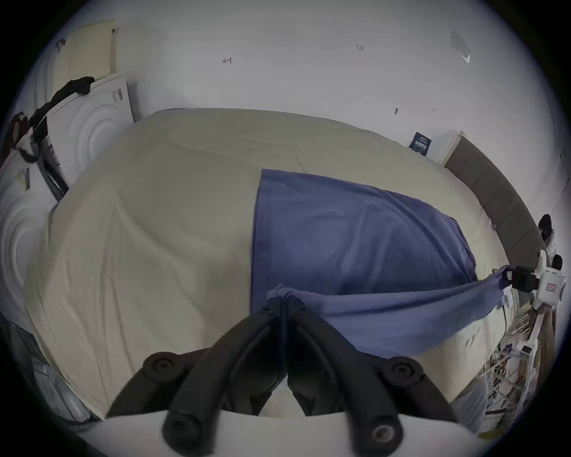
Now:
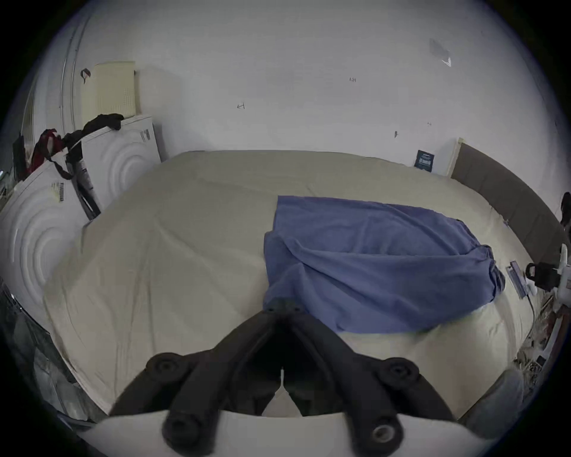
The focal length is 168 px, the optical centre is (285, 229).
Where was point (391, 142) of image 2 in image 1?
[389, 120]
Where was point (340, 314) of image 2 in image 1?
hidden
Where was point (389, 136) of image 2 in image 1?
[388, 112]
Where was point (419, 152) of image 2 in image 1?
[417, 134]
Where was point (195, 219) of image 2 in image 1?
[161, 197]
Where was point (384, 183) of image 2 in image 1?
[380, 164]
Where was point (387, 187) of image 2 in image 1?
[383, 169]
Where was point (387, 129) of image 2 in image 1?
[388, 105]
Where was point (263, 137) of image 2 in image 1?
[249, 96]
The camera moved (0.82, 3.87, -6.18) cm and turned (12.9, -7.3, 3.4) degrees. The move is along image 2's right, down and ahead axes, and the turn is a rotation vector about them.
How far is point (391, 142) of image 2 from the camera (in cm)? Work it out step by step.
Same point in image 1: (389, 120)
Lens distortion: too large to triangulate
Estimated depth ≈ 86.8 cm
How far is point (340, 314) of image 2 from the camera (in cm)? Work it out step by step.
Same point in image 1: hidden, so can't triangulate
Estimated depth ≈ 18.9 cm
